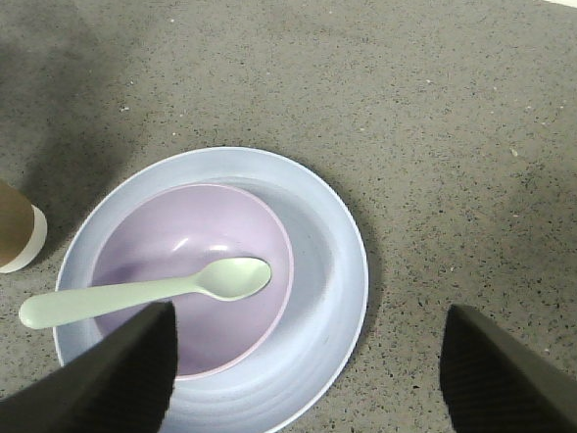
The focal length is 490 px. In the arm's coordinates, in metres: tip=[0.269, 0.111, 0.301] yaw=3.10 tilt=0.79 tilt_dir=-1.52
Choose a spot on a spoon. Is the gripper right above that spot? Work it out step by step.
Spoon: pixel (148, 288)
Going straight down, the gripper lands at: (336, 398)
Offset right in the image: about -0.121 m
Offset up in the image: about 0.063 m
Image right, in the arm's axes = (cos(yaw), sin(yaw)) = (cos(3.10), sin(3.10)) = (-0.999, 0.042)
Image up, in the arm's axes = (-sin(yaw), cos(yaw)) = (-0.042, -0.999)
Move = offset right * image right + offset up * image up = -0.121 * (-0.999, 0.042) + 0.063 * (-0.042, -0.999) = (0.118, -0.068) m
New position = tip + move = (0.269, 0.111) + (0.118, -0.068) = (0.387, 0.043) m
Distance to move = sqrt(0.118^2 + (-0.068)^2) = 0.136 m
Lined up (within 0.02 m)? 0.136 >= 0.02, so no
